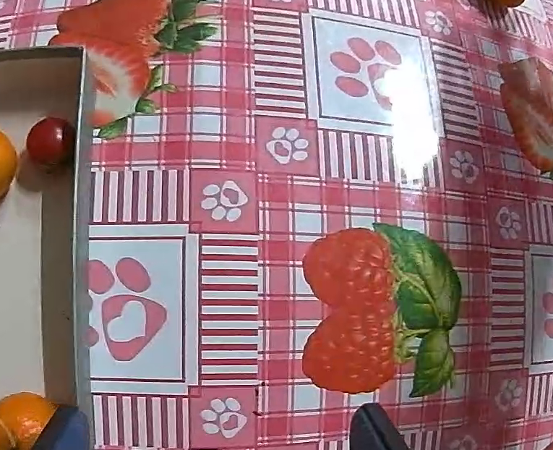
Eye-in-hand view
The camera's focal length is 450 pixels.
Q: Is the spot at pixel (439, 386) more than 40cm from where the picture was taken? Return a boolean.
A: false
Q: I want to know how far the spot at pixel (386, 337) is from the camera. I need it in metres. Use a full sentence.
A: The depth of the spot at pixel (386, 337) is 0.219m.
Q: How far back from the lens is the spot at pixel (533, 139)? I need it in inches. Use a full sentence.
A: Measured from the camera, the spot at pixel (533, 139) is 10.4in away.
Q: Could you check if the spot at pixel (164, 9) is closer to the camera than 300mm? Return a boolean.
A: true
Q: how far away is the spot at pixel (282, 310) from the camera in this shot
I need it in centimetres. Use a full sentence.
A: The z-distance from the camera to the spot at pixel (282, 310) is 21.0cm.
